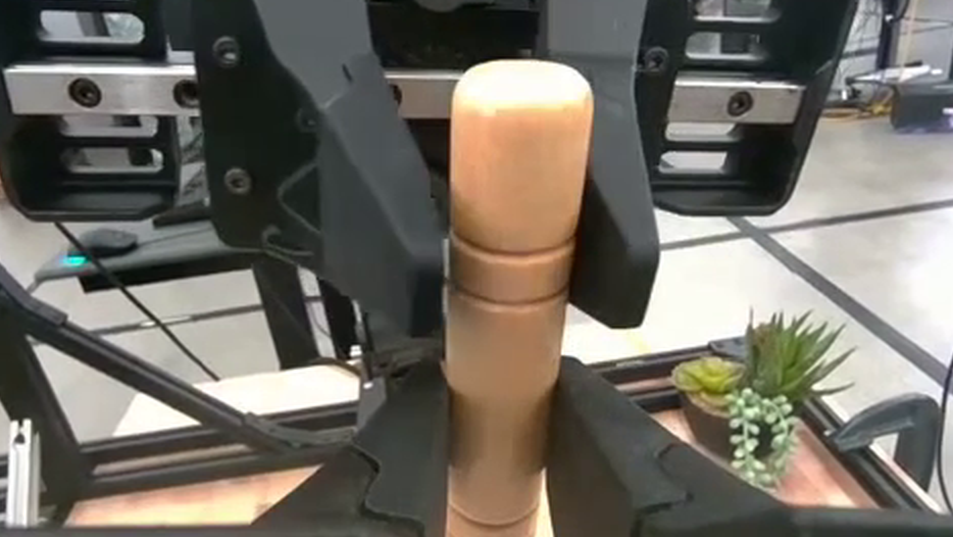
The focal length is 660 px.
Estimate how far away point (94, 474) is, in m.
0.686
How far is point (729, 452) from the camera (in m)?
0.570
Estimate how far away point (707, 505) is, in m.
0.061
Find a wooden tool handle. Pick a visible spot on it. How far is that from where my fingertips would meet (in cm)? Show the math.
Where the fingertips would meet: pixel (488, 387), depth: about 10.9 cm
Wooden tool handle: pixel (523, 101), depth: about 7.1 cm
Ahead = object depth - fingertip depth = 7.1 - 10.9 = -3.8 cm
Right of the fingertips: about 0.0 cm
Down from the fingertips: about -3.7 cm
Distance = sqrt(ahead^2 + right^2 + down^2) = sqrt((-3.8)^2 + 0.0^2 + (-3.7)^2) = 5.3 cm
